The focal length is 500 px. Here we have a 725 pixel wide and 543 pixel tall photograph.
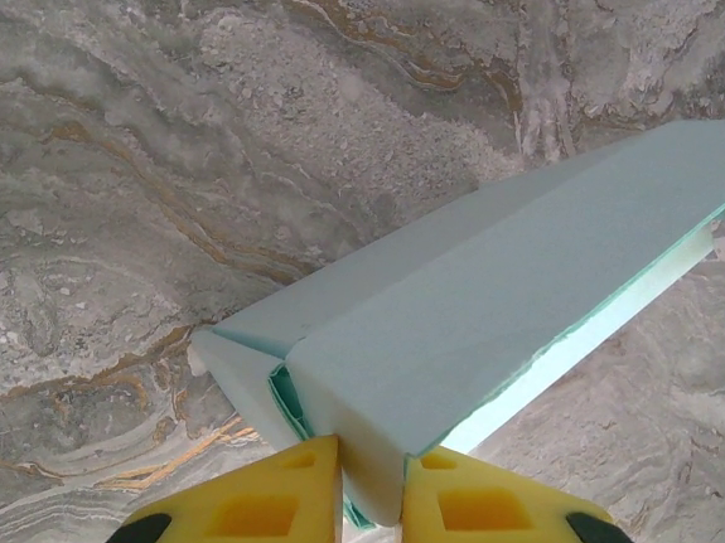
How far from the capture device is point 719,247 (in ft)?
1.16

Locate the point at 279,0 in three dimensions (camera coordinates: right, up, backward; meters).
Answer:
(-0.035, 0.113, -0.207)

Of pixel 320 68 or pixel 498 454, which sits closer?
pixel 320 68

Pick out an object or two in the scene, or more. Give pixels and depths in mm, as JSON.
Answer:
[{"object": "box", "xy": [504, 294], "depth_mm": 97}]

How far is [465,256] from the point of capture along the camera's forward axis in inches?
4.36

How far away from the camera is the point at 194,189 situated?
18.9 cm

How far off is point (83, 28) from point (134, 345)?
0.11 metres

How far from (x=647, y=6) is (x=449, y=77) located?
17.8cm

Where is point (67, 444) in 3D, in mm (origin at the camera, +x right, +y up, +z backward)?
(-101, -59, -166)

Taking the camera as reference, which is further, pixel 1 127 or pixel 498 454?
pixel 498 454

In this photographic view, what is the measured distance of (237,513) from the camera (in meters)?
0.07

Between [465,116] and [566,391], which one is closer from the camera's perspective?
[465,116]

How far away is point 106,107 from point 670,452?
37.2 cm

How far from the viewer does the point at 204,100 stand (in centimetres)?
19.2

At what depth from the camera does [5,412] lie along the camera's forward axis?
0.16 metres

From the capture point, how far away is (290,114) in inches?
8.17

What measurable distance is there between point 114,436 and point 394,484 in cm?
13.4

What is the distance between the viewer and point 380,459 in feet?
0.26
